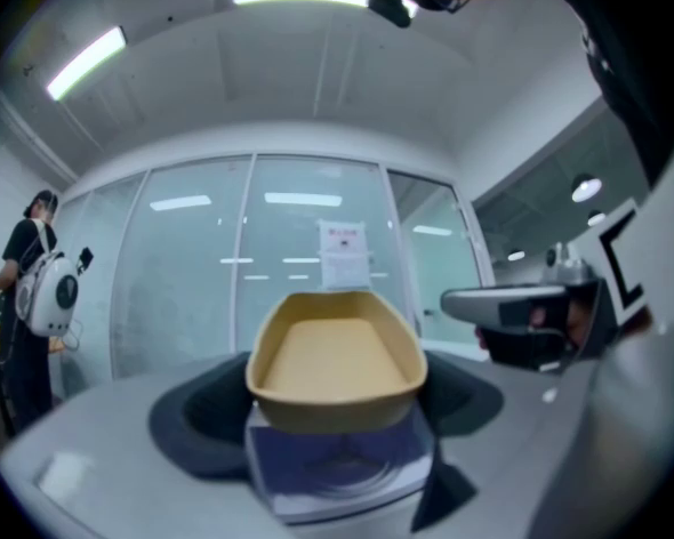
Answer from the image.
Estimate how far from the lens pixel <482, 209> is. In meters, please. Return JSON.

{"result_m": 1.692}

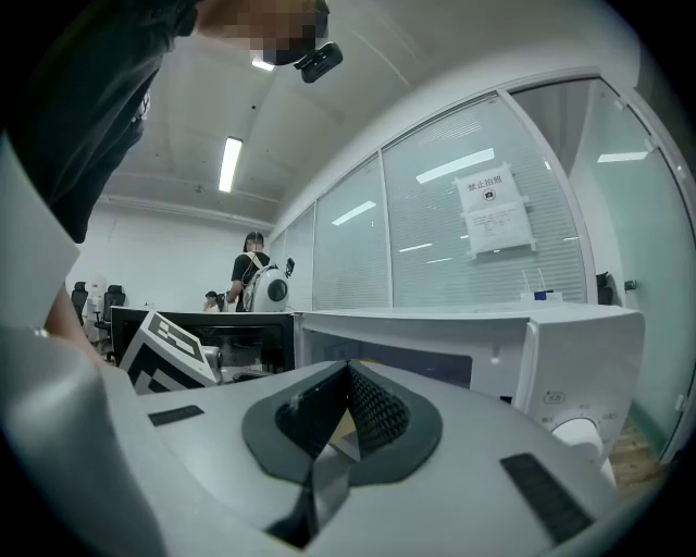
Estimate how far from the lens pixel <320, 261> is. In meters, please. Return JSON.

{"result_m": 1.764}

